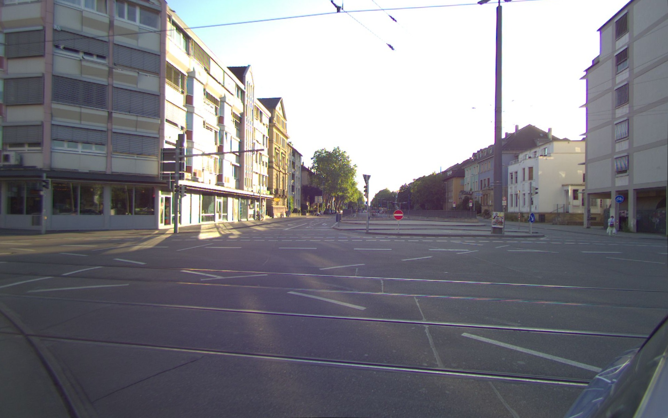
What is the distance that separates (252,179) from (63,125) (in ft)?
82.1

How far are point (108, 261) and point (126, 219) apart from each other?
58.6 ft

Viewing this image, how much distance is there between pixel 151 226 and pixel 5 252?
15.0 metres

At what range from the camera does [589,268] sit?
9.12 metres

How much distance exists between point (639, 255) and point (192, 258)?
48.0ft

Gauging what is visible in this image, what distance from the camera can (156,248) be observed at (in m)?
12.5

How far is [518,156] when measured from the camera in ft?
219

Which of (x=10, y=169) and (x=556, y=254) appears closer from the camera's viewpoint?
(x=556, y=254)

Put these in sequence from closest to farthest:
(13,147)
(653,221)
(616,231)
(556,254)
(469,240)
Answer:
(556,254) < (469,240) < (13,147) < (616,231) < (653,221)

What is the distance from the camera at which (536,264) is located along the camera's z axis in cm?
968

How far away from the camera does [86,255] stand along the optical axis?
1062 cm

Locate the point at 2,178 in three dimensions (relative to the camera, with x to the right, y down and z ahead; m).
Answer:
(-20.61, -1.61, 21.74)

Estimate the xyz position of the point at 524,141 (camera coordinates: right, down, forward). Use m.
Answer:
(38.19, -11.97, 67.64)

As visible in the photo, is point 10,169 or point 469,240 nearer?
point 469,240

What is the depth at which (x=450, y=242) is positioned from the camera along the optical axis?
1557 centimetres

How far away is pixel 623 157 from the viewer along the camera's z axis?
102 feet

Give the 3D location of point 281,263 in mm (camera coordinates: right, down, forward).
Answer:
(-1287, 1509, 9312)

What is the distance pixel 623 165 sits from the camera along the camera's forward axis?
31.3m

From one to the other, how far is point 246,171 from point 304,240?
29744mm

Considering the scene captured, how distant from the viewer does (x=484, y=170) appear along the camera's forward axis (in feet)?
255

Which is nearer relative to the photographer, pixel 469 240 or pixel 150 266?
pixel 150 266

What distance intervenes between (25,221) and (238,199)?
72.9 feet

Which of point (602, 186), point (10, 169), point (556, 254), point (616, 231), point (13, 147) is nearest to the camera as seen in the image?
point (556, 254)
